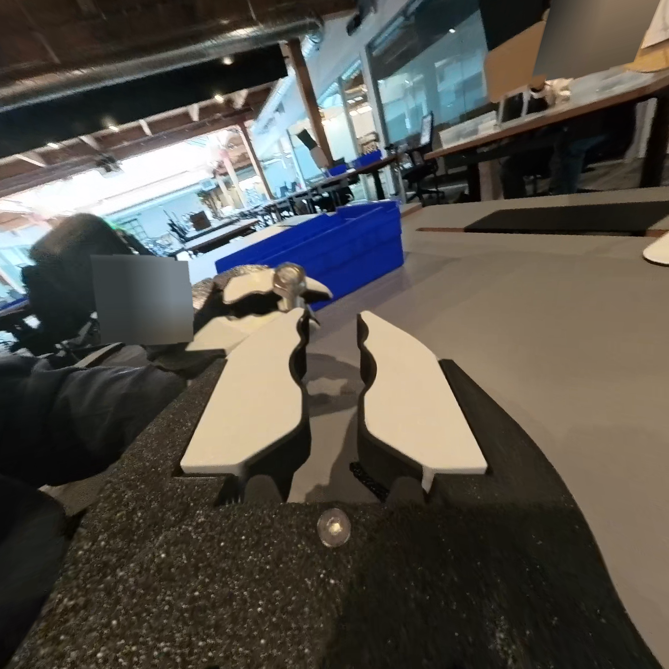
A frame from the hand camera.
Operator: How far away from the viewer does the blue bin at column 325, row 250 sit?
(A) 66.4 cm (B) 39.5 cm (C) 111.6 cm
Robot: B
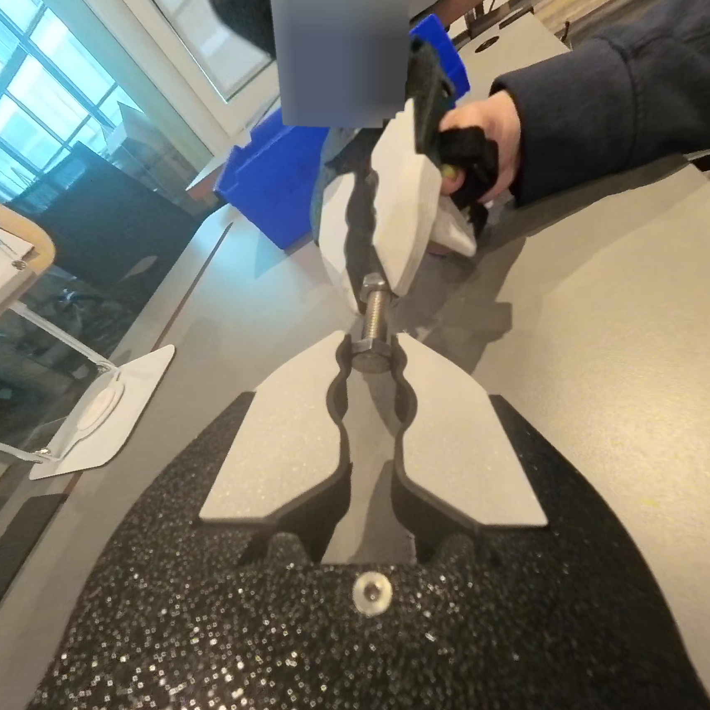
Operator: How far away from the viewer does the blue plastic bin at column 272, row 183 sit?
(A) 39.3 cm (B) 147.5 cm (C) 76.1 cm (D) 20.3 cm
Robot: A
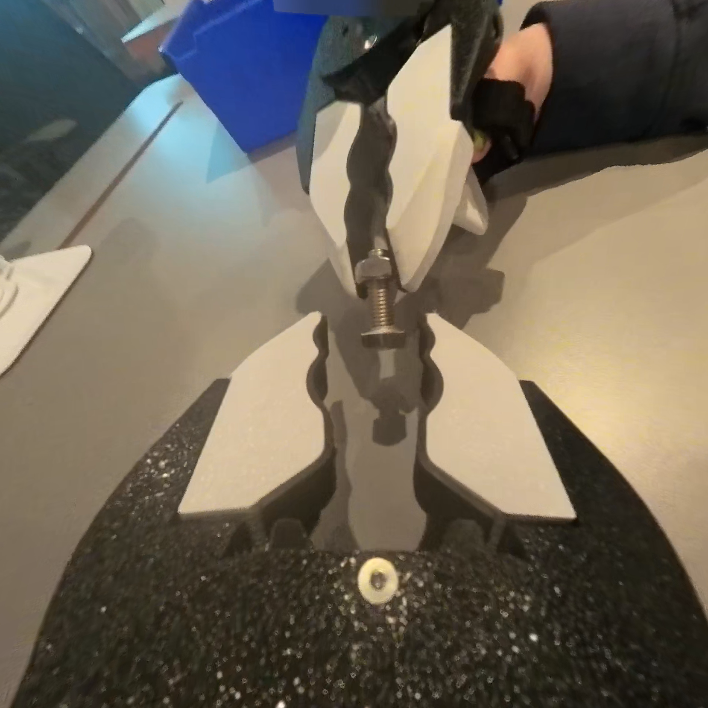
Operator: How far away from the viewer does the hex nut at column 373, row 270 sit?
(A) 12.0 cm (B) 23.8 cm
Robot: A
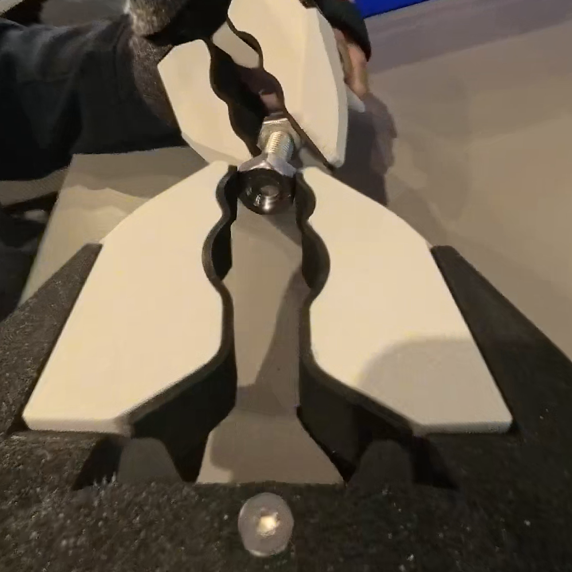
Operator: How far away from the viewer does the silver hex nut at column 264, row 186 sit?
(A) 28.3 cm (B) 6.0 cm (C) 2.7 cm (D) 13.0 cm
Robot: D
